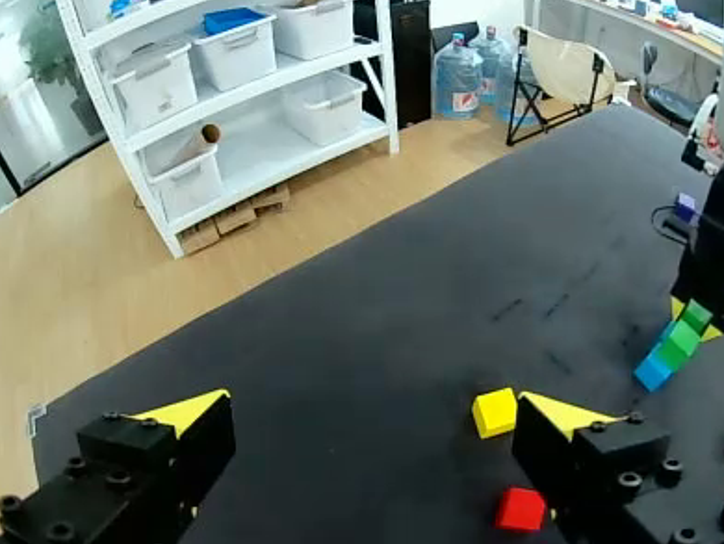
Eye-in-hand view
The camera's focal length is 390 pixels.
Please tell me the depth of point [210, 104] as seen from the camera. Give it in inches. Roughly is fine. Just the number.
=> 47
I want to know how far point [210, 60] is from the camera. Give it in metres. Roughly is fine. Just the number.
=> 1.11
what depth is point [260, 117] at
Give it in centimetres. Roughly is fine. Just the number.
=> 176
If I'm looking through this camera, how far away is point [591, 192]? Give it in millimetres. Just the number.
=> 478
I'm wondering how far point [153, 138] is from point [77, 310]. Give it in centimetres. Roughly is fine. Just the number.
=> 85
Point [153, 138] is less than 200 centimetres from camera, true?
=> yep
